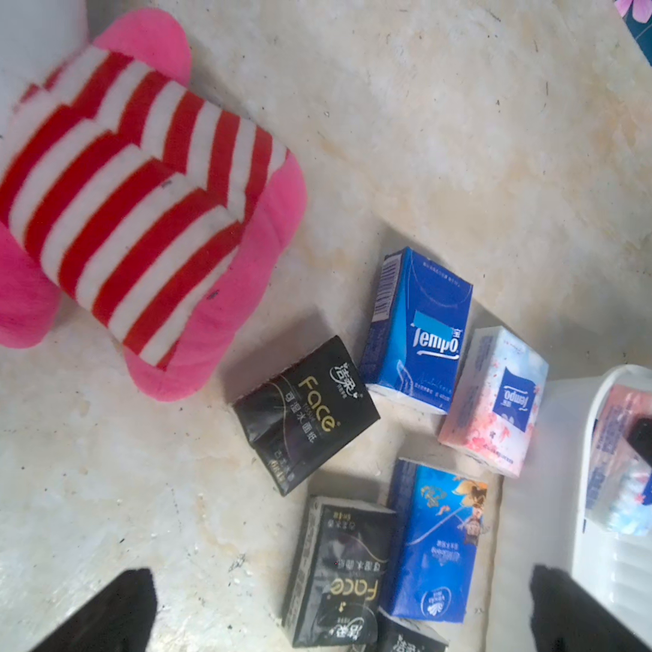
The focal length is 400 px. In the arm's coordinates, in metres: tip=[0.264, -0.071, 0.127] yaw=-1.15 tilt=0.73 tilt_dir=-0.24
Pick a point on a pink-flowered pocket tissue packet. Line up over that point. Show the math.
Pink-flowered pocket tissue packet: at (627, 461)
Spot straight below the gripper: (236, 491)
Offset right in the picture ≈ 0.209 m
Offset up in the picture ≈ 0.007 m
Picture right, in the arm's axes = (cos(yaw), sin(yaw)) = (cos(-1.15), sin(-1.15)) = (0.408, -0.913)
Picture up, in the arm's axes = (-sin(yaw), cos(yaw)) = (0.913, 0.408)
Move = offset right × picture right + offset up × picture up = 0.209 × (0.408, -0.913) + 0.007 × (0.913, 0.408) = (0.092, -0.188) m
Target = tip + move = (0.264, -0.071) + (0.092, -0.188) = (0.356, -0.259) m
Distance to move = √(0.092² + (-0.188)²) = 0.209 m
Lined up before the move (within 0.02 m)? 0.209 ≥ 0.02, so no
